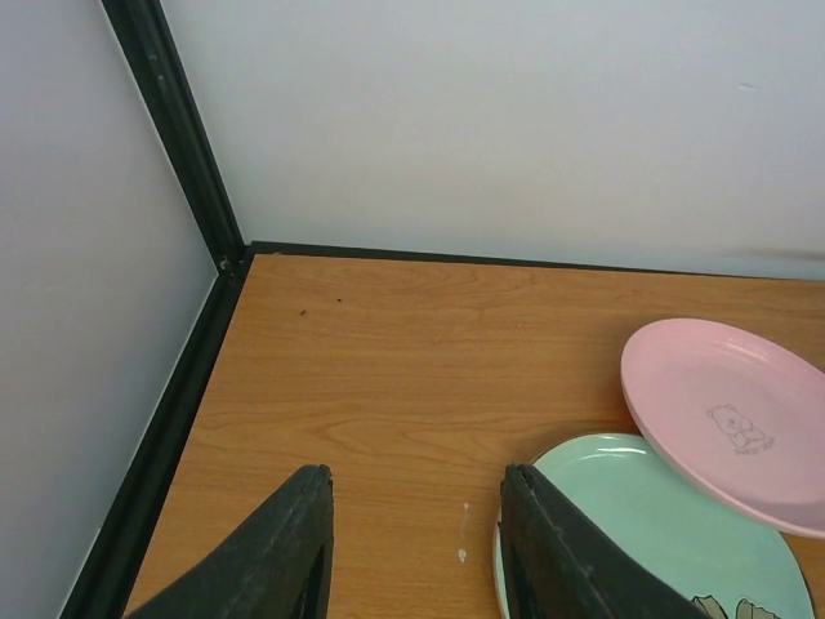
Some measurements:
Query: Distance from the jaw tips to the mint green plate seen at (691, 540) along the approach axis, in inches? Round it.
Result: Approximately 7 in.
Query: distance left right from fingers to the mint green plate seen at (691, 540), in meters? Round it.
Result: Just about 0.19 m to the right.
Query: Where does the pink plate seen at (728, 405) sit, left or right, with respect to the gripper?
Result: Right for the pink plate seen at (728, 405).
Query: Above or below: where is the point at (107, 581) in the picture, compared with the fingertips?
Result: In the picture, the point at (107, 581) is below the fingertips.
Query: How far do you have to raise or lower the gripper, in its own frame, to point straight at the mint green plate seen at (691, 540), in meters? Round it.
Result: The gripper should go 0.22 m down.
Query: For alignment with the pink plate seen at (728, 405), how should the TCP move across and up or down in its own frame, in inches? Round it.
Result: Go 10 in to the right and 7 in down.
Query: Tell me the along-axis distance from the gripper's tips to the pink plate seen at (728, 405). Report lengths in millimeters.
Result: Approximately 271 mm.
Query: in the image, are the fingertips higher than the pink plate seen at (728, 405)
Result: No.
